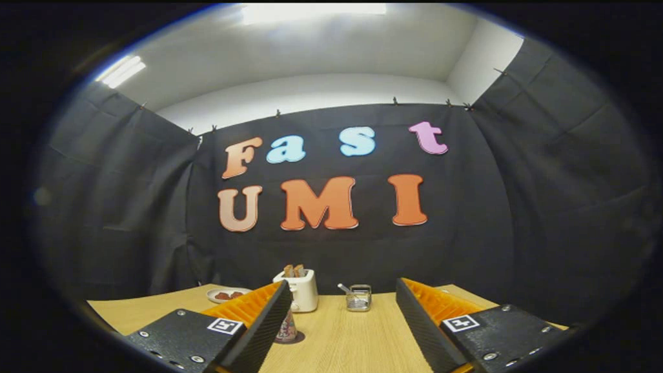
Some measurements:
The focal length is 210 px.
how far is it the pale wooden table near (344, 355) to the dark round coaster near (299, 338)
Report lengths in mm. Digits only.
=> 160
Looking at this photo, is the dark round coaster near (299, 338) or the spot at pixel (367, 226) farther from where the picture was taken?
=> spot at pixel (367, 226)
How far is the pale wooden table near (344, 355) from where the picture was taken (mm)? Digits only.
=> 336
